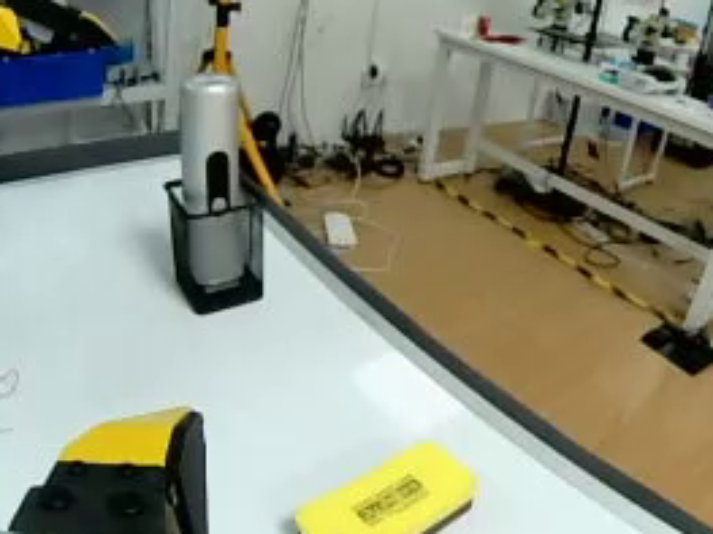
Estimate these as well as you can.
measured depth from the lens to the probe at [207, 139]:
44.3 cm.
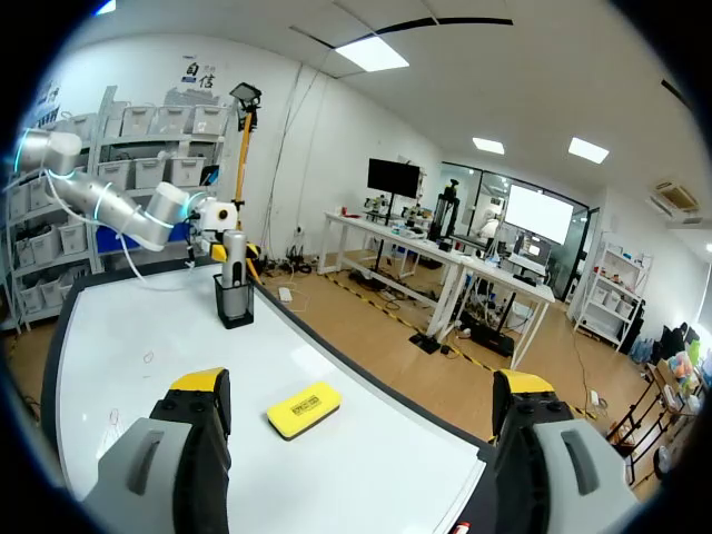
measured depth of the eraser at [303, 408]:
27.5 cm.
